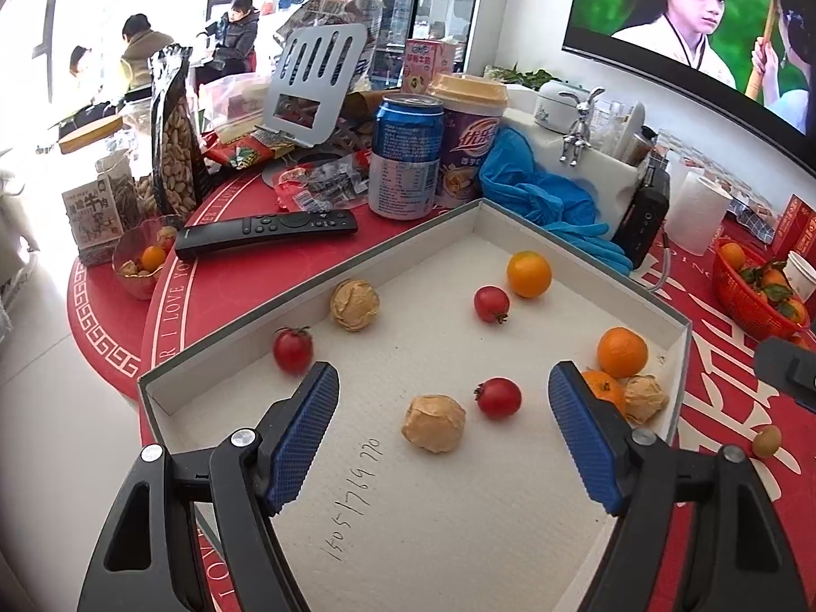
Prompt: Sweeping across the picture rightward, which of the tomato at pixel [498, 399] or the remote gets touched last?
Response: the tomato

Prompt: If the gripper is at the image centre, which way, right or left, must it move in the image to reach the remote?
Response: left

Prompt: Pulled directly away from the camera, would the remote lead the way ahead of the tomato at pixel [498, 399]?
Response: yes

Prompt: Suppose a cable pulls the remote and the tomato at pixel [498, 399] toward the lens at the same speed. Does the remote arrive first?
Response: no

